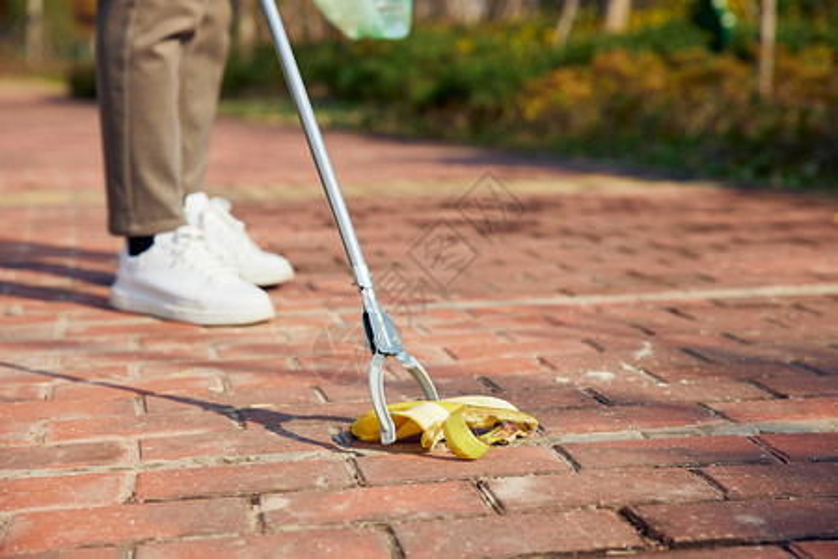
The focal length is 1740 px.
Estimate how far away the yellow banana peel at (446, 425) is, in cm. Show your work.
Opposite edges: (350, 428), (537, 428)
Actual span ≈ 18.0 cm
Span in the image = 537 - 350 = 187 px
Depth = focal length × actual span / span in the image = 1740 × 18.0 / 187 = 167.5 cm
